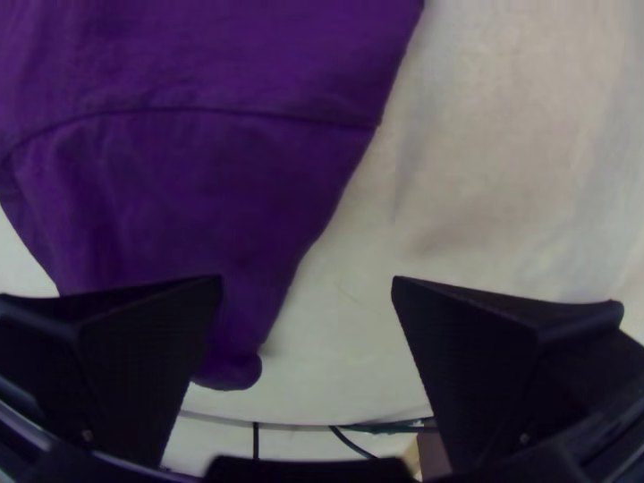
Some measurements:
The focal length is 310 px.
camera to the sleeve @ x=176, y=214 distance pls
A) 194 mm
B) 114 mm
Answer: B)
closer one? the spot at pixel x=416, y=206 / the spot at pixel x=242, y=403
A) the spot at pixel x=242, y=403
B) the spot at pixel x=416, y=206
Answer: B)
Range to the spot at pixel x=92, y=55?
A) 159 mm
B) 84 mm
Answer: B)
